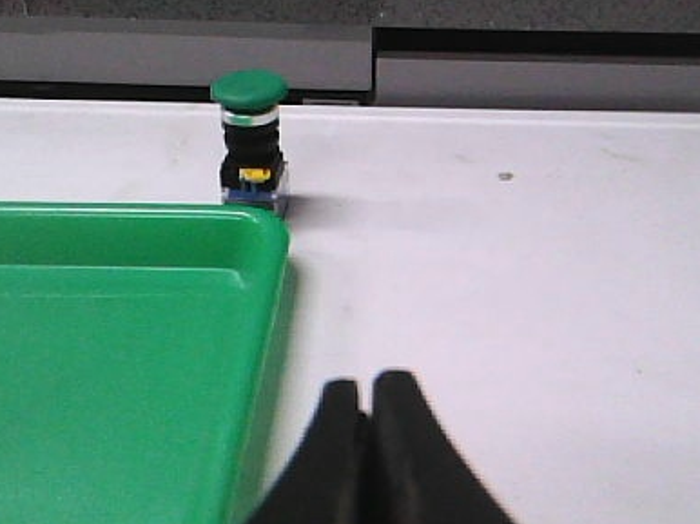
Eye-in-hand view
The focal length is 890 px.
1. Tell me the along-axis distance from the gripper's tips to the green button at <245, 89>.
I'd say 33.3 cm.
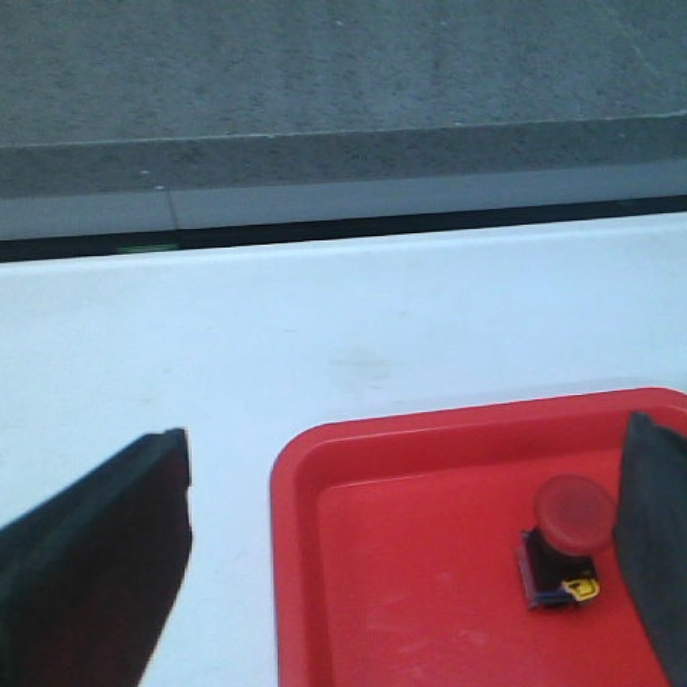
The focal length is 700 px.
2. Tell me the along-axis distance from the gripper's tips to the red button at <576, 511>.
I'd say 16.5 cm.
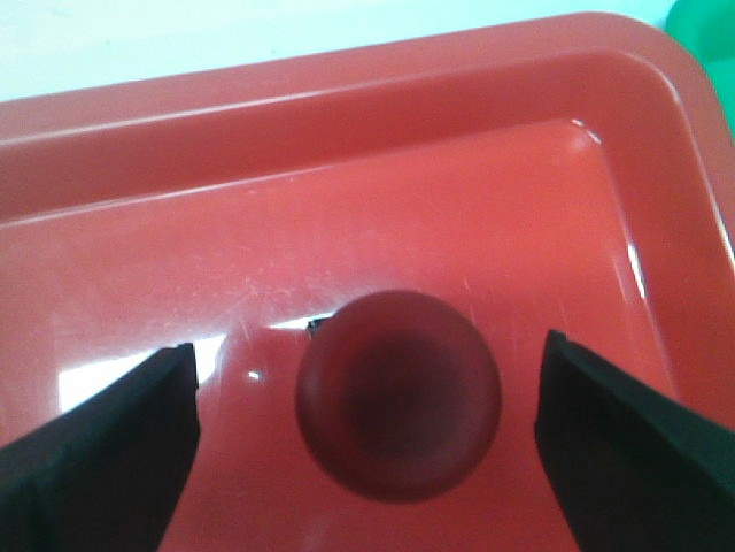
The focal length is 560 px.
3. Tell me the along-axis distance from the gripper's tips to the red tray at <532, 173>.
I'd say 8.2 cm.
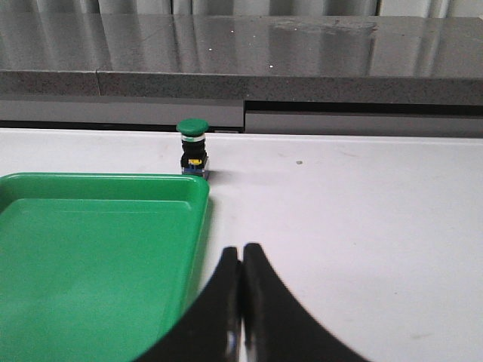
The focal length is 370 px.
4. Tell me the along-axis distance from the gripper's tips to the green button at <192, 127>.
I'd say 32.9 cm.
